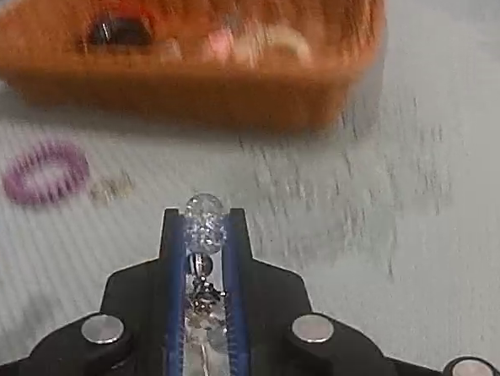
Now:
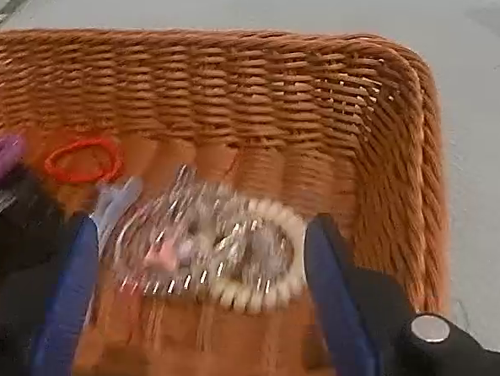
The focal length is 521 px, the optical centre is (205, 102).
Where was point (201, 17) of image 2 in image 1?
out of view
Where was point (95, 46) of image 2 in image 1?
out of view
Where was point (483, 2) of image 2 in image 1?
out of view
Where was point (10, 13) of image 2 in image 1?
out of view
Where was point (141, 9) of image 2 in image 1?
out of view
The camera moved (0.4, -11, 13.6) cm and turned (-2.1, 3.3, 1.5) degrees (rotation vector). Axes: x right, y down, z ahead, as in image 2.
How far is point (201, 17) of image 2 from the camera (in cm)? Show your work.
Same point in image 1: out of view, so can't triangulate
Depth ≈ 45.9 cm
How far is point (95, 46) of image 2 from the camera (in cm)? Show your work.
Same point in image 1: out of view, so can't triangulate
Depth ≈ 30.7 cm
